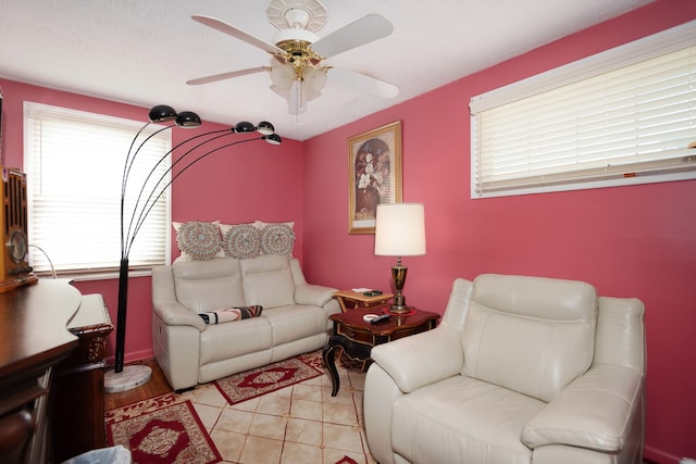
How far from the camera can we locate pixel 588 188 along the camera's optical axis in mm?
2057

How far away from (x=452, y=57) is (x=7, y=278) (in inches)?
106

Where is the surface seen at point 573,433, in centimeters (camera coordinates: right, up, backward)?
(75, -67, -112)

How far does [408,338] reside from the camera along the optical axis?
198 centimetres

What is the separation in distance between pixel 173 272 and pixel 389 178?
2247 millimetres

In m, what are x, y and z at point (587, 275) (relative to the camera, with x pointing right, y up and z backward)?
(1.47, -0.27, -2.08)

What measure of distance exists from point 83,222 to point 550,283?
12.2 feet

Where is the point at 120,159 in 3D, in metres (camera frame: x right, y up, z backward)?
(-2.16, 0.69, -3.22)

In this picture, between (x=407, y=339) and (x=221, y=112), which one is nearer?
(x=407, y=339)

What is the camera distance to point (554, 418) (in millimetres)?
1199

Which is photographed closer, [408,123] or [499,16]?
[499,16]

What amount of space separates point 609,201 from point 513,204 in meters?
0.56

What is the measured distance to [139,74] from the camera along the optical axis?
2617 mm

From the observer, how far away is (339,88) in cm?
288

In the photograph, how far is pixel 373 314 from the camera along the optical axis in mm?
2535

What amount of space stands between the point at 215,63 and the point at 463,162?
2.00 m

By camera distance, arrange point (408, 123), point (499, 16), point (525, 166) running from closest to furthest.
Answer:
point (499, 16) < point (525, 166) < point (408, 123)

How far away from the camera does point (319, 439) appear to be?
203 centimetres

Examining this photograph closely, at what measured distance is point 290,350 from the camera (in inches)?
126

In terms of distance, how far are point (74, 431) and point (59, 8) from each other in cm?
212

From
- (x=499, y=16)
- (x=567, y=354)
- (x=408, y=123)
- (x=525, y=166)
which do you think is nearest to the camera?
(x=567, y=354)

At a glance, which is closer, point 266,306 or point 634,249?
point 634,249

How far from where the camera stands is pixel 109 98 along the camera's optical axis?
3.12m
